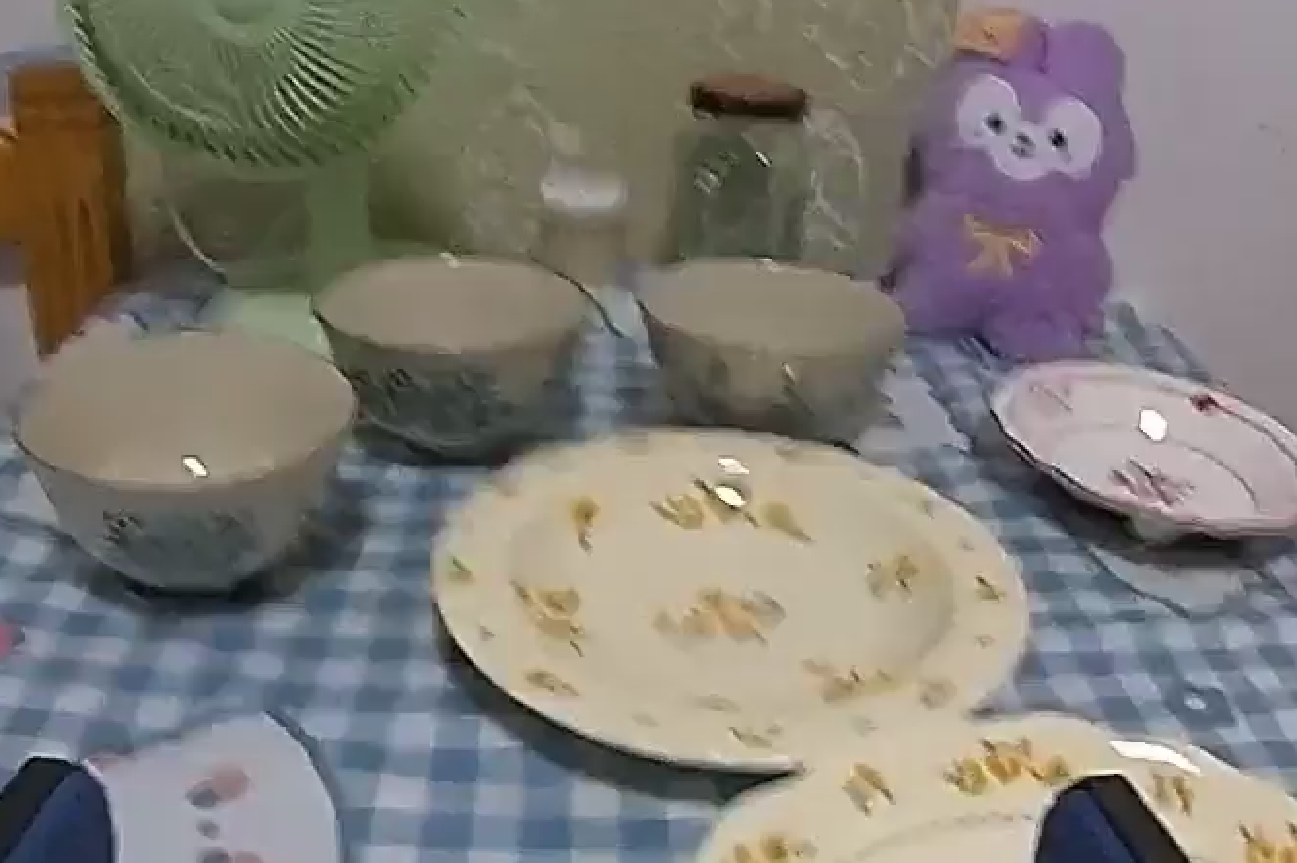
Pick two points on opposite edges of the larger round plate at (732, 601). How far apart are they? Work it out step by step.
True size ≈ 20.3 cm
Edges: (436, 558), (1024, 642)
Size in pixels = √((1024 - 436)² + (642 - 558)²) = 594 px
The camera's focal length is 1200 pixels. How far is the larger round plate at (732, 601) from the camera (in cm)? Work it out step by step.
Distance from the camera = focal length · true size / size in pixels = 1200 · 20.3 / 594 = 41.0 cm
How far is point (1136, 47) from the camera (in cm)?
72.4
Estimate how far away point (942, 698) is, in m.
0.346
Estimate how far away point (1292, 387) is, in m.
0.825
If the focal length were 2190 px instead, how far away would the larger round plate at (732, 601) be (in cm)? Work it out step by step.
Distance from the camera = focal length · true size / size in pixels = 2190 · 20.3 / 594 = 74.8 cm
